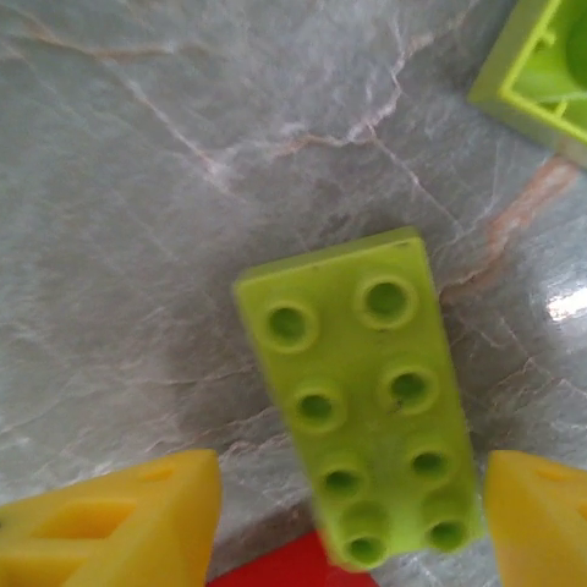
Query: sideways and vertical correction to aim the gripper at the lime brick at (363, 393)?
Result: 0.002 m right, 0.021 m up
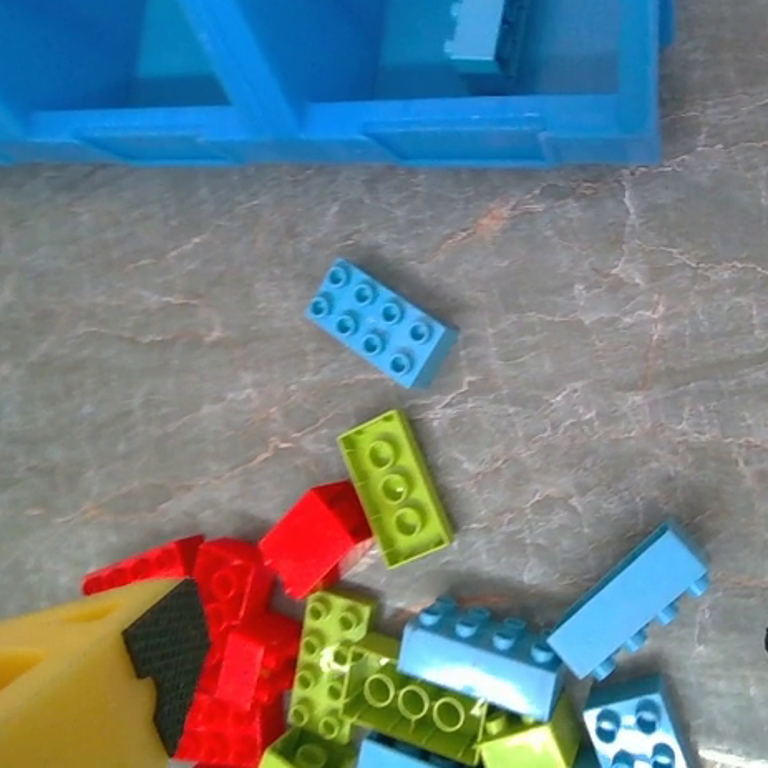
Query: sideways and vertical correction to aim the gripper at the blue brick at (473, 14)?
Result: 0.004 m left, 0.086 m up
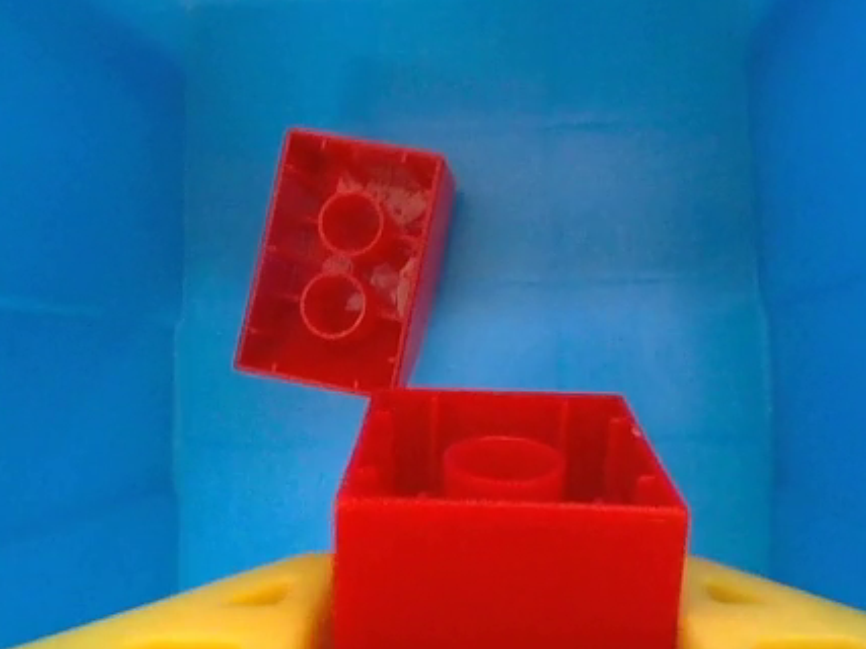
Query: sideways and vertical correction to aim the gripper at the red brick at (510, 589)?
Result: 0.001 m right, 0.018 m up
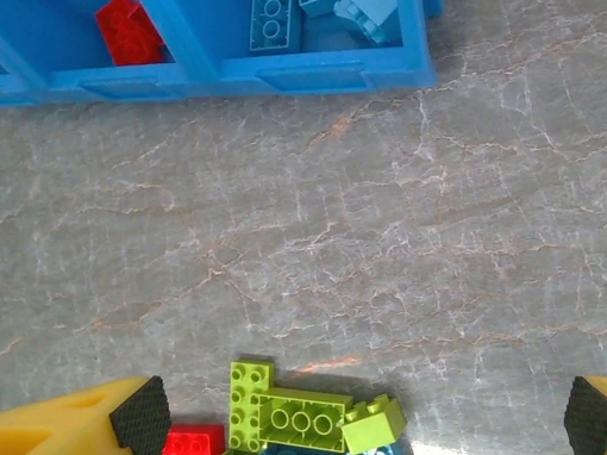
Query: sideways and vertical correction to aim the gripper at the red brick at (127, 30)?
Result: 0.193 m left, 0.049 m up
